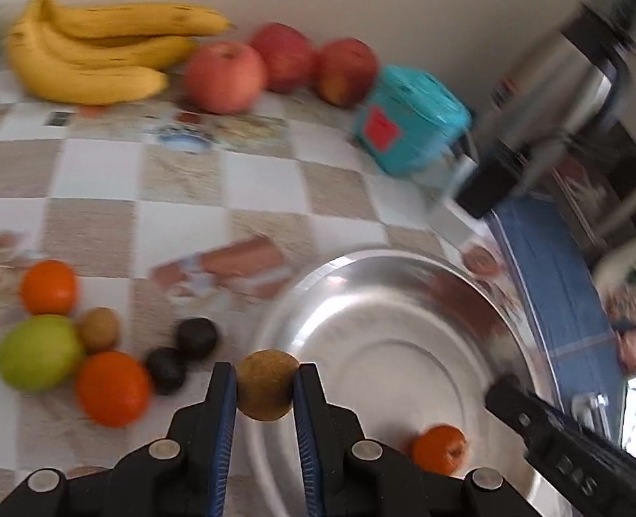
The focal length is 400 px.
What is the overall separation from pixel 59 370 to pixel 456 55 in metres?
0.580

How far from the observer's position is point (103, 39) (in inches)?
11.99

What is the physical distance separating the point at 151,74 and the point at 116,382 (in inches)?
10.29

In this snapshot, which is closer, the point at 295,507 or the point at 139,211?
the point at 295,507

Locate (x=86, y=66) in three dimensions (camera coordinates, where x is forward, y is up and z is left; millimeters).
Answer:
(274, 172, 195)

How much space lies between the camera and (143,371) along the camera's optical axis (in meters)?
0.177

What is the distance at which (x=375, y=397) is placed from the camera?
249mm

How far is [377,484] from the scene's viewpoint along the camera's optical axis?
71 mm

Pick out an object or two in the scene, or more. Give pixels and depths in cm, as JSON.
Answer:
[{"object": "kiwi", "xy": [266, 385], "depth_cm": 11.8}]

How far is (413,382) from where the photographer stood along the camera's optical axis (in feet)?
0.873

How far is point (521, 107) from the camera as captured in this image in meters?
0.410

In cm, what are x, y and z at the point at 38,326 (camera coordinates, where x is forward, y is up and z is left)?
(15.8, -3.3, 13.6)

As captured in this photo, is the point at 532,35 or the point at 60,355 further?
the point at 532,35

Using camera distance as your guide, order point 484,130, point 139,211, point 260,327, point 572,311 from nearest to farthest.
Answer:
point 260,327 → point 139,211 → point 572,311 → point 484,130

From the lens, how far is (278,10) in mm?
395

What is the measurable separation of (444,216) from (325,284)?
0.161 metres

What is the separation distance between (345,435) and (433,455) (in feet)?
0.523

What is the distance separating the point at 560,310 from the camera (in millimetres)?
389
